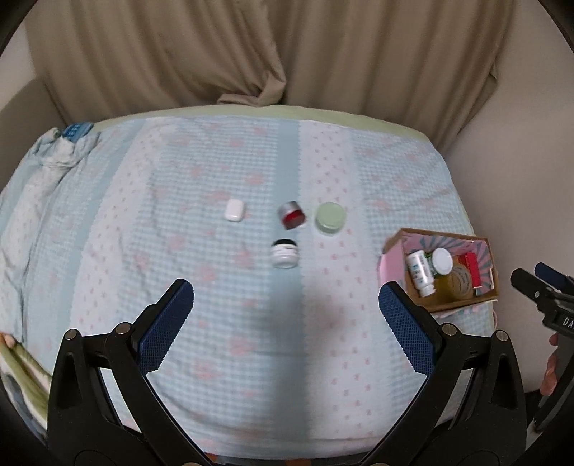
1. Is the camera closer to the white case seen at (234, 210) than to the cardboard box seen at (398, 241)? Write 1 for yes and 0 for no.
0
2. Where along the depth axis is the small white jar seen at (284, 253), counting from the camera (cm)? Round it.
Its depth is about 46 centimeters.
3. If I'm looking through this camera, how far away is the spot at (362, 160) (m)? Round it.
It's roughly 0.67 meters from the lens.
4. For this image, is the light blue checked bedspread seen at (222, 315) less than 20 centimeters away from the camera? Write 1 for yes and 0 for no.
0
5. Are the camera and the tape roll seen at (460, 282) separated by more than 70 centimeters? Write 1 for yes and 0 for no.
0
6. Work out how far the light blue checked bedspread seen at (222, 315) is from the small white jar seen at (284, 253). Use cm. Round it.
roughly 19 centimeters
